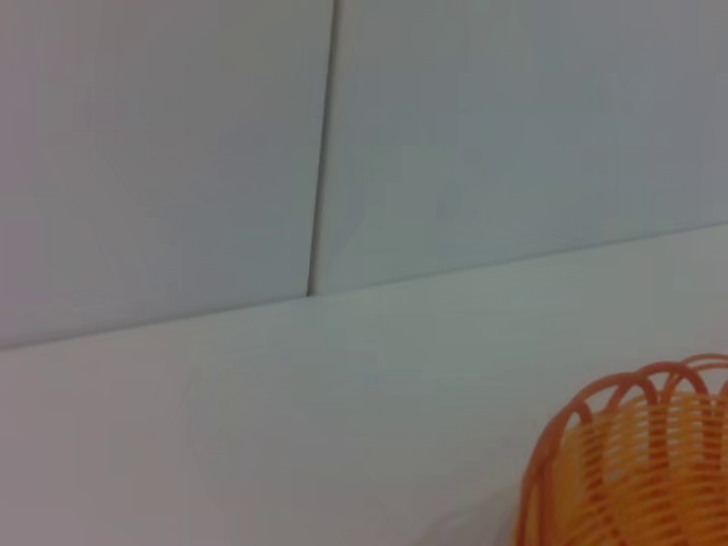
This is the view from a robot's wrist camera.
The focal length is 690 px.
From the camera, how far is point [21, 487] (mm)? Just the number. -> 254
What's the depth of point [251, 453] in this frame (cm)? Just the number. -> 28.1
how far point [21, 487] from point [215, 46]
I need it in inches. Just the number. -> 7.4
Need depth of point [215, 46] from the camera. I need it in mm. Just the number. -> 293
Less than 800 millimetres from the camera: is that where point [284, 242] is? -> yes
